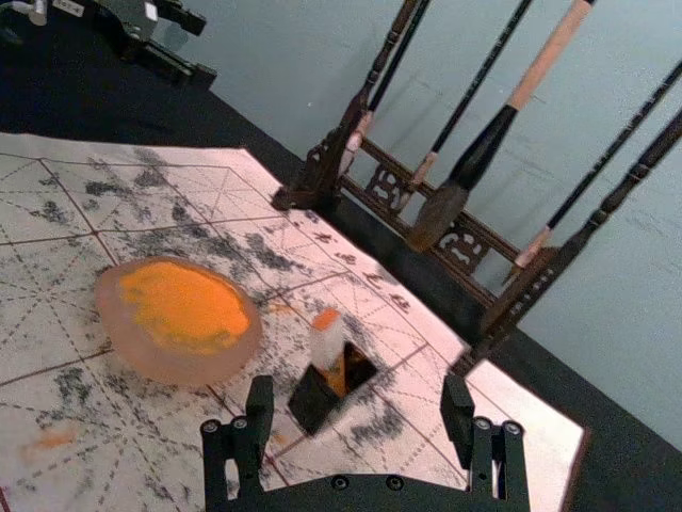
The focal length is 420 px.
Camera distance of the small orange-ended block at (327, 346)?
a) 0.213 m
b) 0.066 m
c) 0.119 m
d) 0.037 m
a
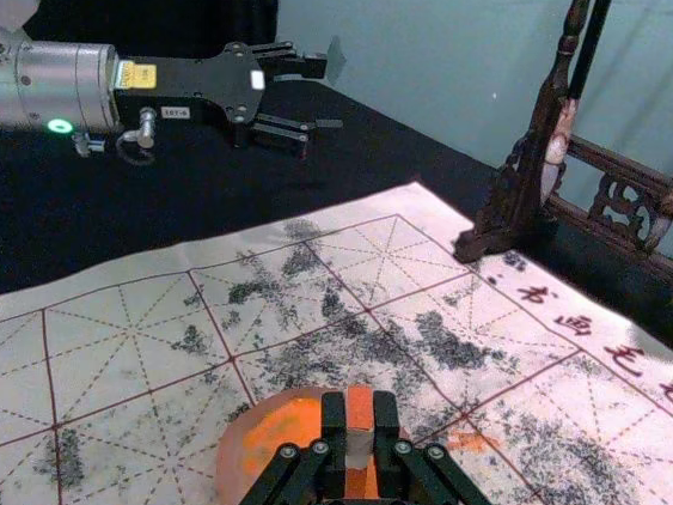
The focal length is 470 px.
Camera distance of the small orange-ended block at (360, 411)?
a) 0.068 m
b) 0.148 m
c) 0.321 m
b
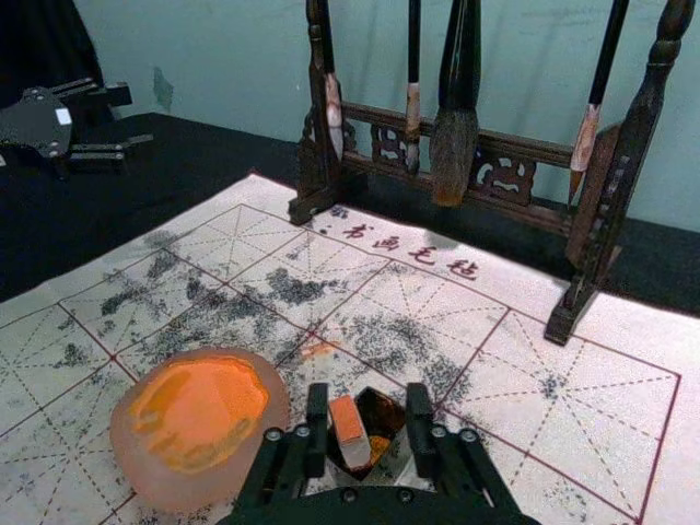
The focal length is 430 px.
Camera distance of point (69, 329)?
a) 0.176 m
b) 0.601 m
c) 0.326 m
c
